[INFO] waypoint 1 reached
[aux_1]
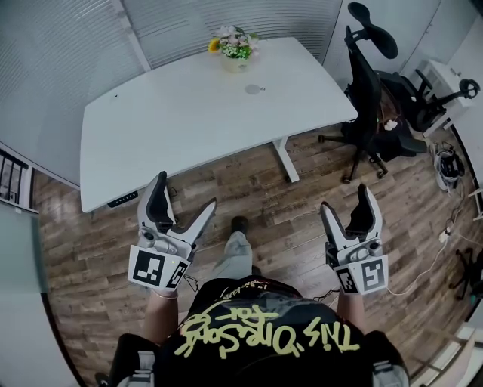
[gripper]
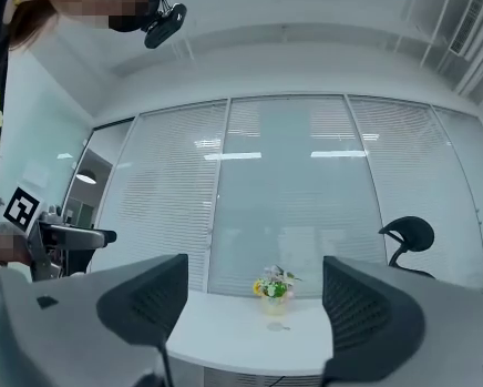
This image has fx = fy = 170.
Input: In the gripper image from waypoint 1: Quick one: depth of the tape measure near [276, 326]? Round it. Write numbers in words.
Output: Fifty centimetres.
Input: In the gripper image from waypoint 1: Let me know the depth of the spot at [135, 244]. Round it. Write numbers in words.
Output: One hundred eleven centimetres.
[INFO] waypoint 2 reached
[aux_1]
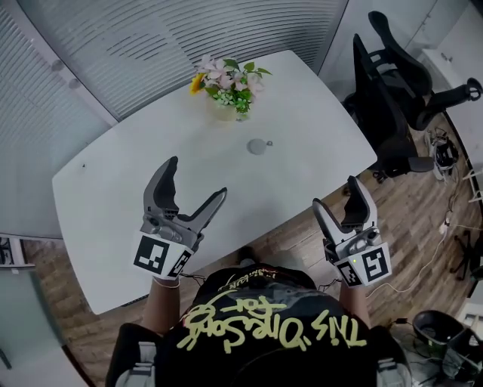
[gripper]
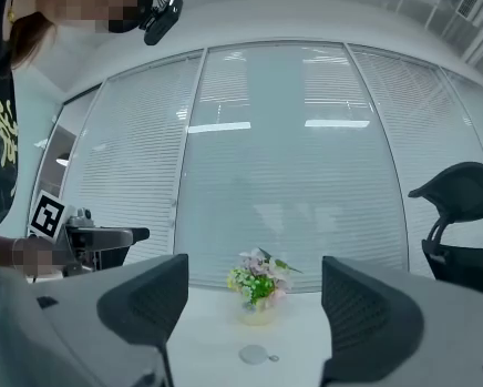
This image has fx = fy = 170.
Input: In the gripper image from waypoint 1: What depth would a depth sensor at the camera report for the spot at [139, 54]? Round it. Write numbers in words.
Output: One hundred eighty-four centimetres.
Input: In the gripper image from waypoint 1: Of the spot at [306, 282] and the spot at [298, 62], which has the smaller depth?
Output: The spot at [306, 282].
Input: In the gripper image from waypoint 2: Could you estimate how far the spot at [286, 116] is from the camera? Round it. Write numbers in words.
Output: Seventy-nine centimetres.
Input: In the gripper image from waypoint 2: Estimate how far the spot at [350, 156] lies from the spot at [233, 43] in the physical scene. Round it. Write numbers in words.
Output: One hundred nineteen centimetres.
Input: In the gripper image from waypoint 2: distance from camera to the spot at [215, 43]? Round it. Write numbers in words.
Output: One hundred three centimetres.
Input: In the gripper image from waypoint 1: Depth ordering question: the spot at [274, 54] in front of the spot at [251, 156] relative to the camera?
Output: No.
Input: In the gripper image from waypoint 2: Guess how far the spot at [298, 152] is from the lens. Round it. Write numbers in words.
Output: Seventy-three centimetres.
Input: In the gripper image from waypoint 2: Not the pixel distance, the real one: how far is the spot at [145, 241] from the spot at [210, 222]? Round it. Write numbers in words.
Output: Thirty-five centimetres.
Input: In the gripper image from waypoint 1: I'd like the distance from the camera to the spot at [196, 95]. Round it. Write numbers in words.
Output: One hundred fifty-eight centimetres.
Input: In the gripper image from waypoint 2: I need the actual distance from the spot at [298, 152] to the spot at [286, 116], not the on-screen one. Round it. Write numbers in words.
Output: Twenty-two centimetres.
